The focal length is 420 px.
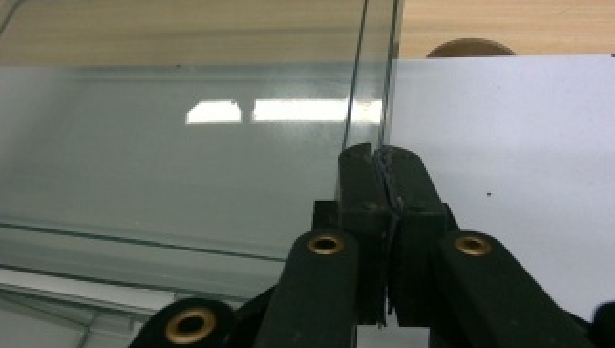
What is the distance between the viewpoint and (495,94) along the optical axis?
0.159 m

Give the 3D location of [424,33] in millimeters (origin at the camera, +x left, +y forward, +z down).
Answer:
(-65, 221, -78)

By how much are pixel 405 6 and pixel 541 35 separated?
0.251ft

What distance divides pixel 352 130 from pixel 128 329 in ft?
0.348

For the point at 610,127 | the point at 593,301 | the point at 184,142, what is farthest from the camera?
the point at 184,142

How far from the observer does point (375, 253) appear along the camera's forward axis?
0.262 feet

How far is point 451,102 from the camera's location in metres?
0.163

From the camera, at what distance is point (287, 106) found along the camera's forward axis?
185 mm

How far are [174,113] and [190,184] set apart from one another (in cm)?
4.2

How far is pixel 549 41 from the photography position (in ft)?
0.651

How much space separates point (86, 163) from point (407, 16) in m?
0.183

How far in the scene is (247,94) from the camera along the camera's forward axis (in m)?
0.195

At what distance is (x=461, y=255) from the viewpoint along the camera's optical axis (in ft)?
0.222

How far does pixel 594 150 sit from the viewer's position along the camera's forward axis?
137 millimetres

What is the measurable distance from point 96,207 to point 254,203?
0.071 meters

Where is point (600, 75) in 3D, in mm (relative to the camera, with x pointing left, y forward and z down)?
(-115, 151, -38)

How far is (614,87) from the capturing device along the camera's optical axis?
14.7cm

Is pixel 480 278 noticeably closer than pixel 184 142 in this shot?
Yes

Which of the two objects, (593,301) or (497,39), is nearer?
(593,301)

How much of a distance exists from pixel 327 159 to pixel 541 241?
81mm

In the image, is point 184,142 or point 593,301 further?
point 184,142

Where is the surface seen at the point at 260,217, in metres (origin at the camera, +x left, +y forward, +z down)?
(0.017, 0.159, 0.016)

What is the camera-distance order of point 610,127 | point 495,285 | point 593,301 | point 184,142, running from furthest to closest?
point 184,142
point 610,127
point 593,301
point 495,285
